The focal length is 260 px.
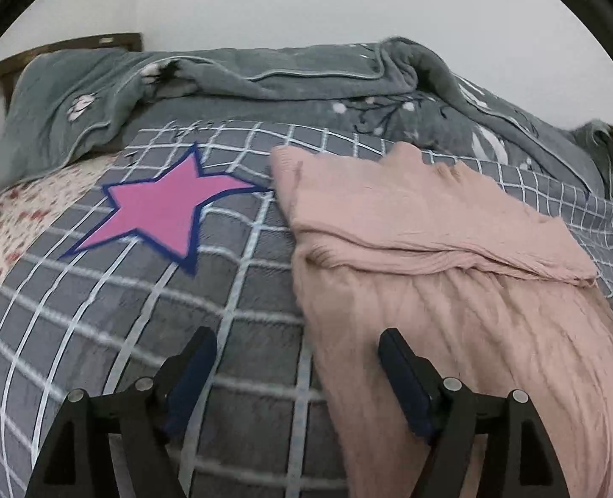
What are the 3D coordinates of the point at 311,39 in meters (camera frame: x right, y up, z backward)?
(0.021, 0.633, -0.599)

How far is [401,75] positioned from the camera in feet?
1.108

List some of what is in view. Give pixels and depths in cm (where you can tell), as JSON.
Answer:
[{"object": "grey checked blanket", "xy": [226, 308], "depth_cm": 12.3}, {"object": "wooden headboard", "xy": [69, 44]}, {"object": "big pink star", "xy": [167, 207], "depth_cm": 18.9}, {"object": "pink garment", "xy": [450, 240], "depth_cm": 15.5}, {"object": "rumpled grey-green quilt", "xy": [285, 92], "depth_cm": 33.7}]

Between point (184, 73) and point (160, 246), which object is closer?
point (160, 246)

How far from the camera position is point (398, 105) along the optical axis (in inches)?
13.59

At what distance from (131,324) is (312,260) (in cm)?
10.3

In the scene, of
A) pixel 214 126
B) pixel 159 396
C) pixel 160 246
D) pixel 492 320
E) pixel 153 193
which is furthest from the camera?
pixel 214 126

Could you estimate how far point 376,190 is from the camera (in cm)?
19.6

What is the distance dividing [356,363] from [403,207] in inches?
4.69

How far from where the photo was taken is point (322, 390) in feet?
0.311

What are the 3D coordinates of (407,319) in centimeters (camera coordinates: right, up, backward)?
(5.0, -3.4, -11.9)

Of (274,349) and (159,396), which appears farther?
(274,349)

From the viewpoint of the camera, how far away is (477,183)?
291 mm

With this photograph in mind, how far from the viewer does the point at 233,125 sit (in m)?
0.296

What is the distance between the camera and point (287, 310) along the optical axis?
0.417 feet

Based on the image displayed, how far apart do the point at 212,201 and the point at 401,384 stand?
18.0 centimetres

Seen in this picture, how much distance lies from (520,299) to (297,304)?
15.0 cm

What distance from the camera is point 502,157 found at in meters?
0.341
